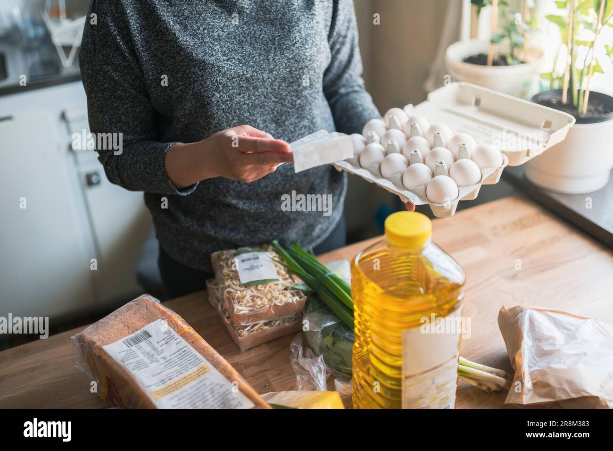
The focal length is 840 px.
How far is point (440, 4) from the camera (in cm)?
172.5
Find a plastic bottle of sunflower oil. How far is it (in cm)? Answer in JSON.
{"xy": [406, 320], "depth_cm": 83.7}
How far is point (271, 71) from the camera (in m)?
1.114
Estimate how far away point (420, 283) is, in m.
0.874
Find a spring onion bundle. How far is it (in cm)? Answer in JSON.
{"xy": [344, 310], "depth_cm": 103.1}
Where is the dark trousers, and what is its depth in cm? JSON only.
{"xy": [198, 279], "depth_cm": 124.5}
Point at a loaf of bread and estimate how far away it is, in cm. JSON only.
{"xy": [132, 324], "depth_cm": 94.7}
